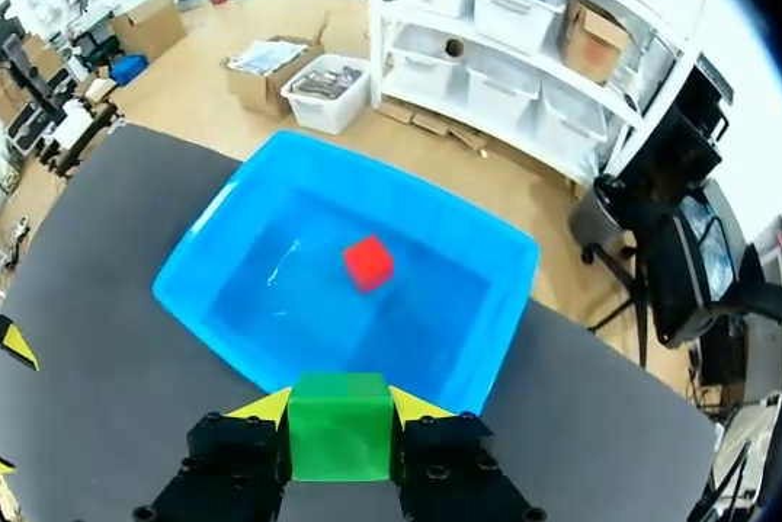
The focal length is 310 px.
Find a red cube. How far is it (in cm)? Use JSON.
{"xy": [368, 263], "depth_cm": 22.4}
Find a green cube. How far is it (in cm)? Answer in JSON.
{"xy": [339, 413], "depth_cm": 9.2}
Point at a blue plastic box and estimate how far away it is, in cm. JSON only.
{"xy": [256, 281], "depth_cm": 25.9}
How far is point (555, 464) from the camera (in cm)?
18.6
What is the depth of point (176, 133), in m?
1.339
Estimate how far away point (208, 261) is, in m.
0.230
